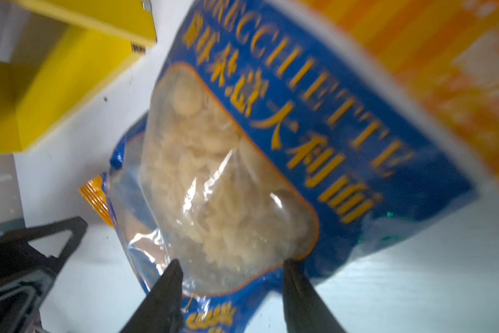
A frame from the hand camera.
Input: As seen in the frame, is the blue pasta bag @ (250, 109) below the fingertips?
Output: No.
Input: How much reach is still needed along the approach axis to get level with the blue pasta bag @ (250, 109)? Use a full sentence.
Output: Along the tool axis, the blue pasta bag sits beyond the tool tip by 0.026 metres.
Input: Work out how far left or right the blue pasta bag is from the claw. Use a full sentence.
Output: The left/right gap between the gripper fingers and the blue pasta bag measures 0.008 metres right.
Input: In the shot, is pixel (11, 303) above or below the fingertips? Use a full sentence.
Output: Pixel (11, 303) appears below the fingertips in the shot.
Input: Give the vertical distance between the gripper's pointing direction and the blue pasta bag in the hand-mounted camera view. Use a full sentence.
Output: The vertical component of the blue pasta bag's offset from the gripper axis, in the wrist image, is 0.060 metres up.
